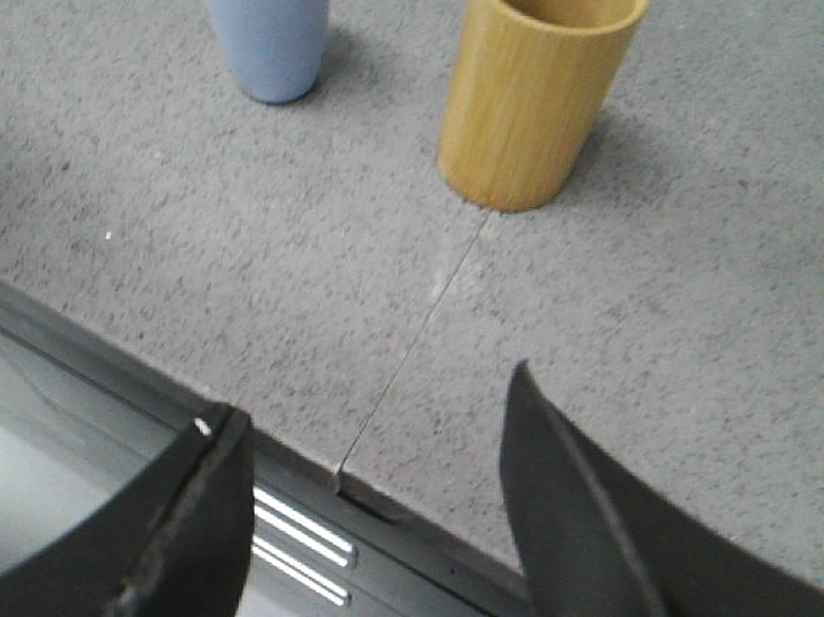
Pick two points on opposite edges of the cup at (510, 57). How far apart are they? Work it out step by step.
Actual size ~ 7.7 cm
Edges: (461, 34), (602, 100)
Apparent size = sqrt((602 - 461)**2 + (100 - 34)**2) = 156 px
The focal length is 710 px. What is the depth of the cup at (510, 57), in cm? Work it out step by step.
Distance from the camera = focal length * actual size / apparent size = 710 * 7.7 / 156 = 35.0 cm
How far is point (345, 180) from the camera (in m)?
0.424
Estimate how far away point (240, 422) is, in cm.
10.6
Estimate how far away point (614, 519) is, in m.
0.076
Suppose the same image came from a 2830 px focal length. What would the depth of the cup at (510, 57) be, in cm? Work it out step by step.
Distance from the camera = focal length * actual size / apparent size = 2830 * 7.7 / 156 = 139.7 cm
